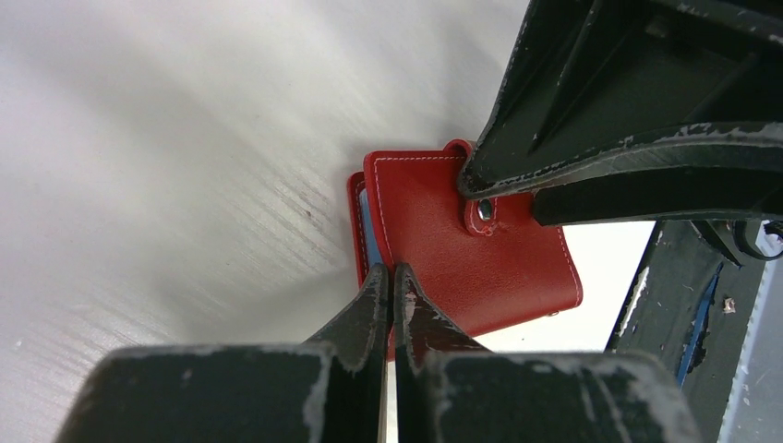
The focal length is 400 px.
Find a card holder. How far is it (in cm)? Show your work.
Position in the image: (490, 260)
Endpoints: (449, 143), (477, 334)
Span in pixels = √((477 − 449)² + (334 − 143)²) = 193 px
Actual span ≈ 7.9 cm
Depth = focal length × actual span ÷ span in pixels = 400 × 7.9 ÷ 193 = 16.4 cm
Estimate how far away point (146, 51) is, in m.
0.129
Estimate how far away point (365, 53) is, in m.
0.164
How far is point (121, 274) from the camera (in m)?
0.122
